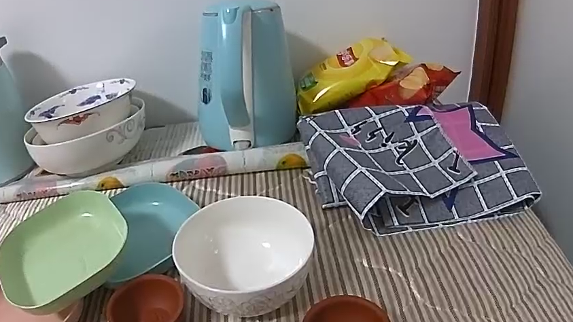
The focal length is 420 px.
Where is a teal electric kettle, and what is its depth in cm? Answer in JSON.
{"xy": [245, 79], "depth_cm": 46.6}
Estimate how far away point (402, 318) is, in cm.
35.9
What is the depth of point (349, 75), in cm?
58.0
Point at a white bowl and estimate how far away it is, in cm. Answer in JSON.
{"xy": [240, 253], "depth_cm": 39.8}
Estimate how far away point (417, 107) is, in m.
0.512
